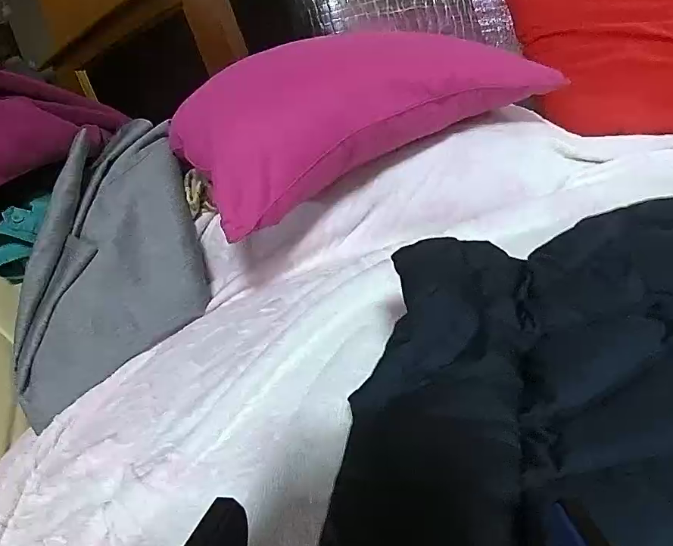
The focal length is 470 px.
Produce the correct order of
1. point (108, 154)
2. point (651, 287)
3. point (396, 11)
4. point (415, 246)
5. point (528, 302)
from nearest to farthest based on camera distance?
point (651, 287) → point (528, 302) → point (415, 246) → point (108, 154) → point (396, 11)

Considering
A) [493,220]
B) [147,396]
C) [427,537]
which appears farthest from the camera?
[493,220]

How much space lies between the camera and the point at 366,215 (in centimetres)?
49.9

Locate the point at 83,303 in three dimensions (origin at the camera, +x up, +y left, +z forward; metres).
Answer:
(-0.019, 0.285, 0.470)

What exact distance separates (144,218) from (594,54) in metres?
0.70

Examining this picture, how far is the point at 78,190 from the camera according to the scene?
1.757 ft

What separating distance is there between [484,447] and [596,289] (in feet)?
0.34

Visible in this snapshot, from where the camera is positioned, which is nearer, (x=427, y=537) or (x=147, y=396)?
(x=427, y=537)

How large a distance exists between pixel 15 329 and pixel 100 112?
433mm

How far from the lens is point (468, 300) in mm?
228

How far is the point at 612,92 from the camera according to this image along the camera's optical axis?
0.58 metres

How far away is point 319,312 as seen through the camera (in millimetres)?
374

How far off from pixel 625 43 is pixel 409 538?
0.80m

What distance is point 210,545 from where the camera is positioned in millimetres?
84

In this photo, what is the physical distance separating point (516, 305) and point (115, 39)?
88.9cm

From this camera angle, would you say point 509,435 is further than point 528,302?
No

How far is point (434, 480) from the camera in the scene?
0.491ft

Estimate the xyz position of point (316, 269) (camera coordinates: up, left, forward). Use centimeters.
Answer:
(0.4, 2.1, 48.7)

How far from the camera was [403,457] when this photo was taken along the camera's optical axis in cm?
16.3

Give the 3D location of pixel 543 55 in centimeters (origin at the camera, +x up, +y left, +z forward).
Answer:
(38.4, -32.2, 66.4)

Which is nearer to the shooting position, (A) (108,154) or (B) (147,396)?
(B) (147,396)

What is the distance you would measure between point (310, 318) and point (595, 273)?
22.5 cm

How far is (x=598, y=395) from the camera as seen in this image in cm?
15.5
